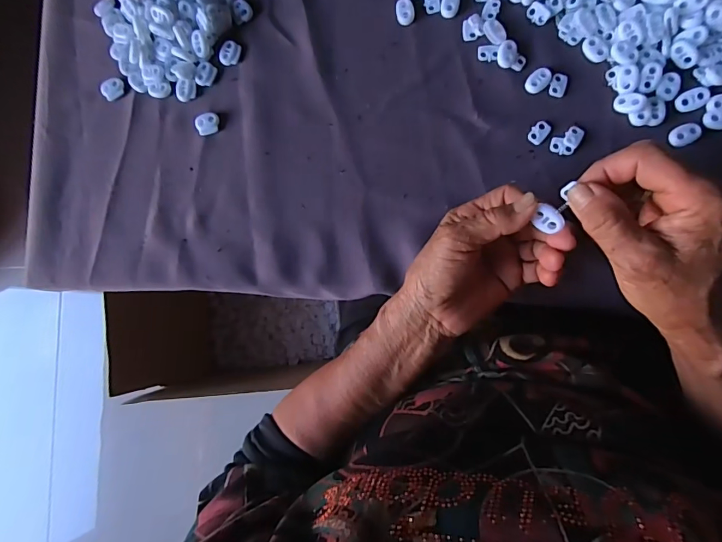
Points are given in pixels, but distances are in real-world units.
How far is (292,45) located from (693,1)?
1.052ft

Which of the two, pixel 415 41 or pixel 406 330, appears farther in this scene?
pixel 415 41

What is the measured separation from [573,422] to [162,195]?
38.2 centimetres

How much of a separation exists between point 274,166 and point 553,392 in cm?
28.8

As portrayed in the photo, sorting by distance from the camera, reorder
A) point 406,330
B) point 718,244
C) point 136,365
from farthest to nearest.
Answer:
point 136,365 > point 406,330 > point 718,244

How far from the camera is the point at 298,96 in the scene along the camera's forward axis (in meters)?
0.38

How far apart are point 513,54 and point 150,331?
655mm

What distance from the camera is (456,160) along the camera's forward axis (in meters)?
0.36

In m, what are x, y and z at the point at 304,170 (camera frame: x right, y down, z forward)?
(-0.050, -0.089, 0.377)

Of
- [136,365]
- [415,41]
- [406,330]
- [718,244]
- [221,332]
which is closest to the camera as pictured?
[718,244]

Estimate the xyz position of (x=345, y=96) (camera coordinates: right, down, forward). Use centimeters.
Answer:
(-1.4, -15.4, 37.6)

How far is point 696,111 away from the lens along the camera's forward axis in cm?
33.0

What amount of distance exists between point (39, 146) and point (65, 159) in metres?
0.03

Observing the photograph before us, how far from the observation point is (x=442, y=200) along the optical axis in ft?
1.17

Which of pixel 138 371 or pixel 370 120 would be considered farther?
pixel 138 371

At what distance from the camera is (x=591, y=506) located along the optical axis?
20.8cm

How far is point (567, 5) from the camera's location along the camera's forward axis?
1.138 feet

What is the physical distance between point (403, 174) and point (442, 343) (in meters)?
0.15

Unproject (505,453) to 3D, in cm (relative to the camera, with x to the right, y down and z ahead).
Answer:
(8.2, 10.3, 24.1)

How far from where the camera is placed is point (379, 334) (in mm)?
305

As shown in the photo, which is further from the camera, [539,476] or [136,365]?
[136,365]

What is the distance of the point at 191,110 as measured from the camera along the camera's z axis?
398 millimetres

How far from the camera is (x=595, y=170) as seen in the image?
0.794ft
